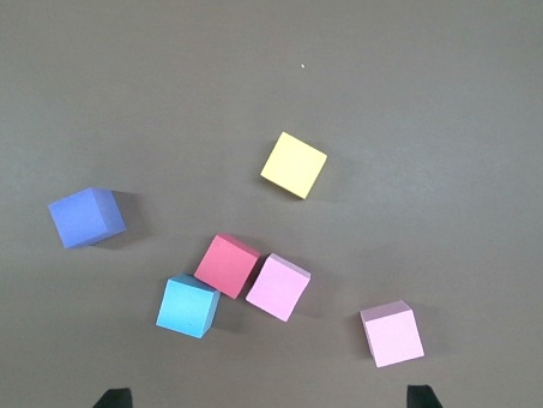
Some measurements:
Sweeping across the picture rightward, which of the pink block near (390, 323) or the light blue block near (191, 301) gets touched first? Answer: The light blue block
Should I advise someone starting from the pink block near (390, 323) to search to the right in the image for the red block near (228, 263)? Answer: No
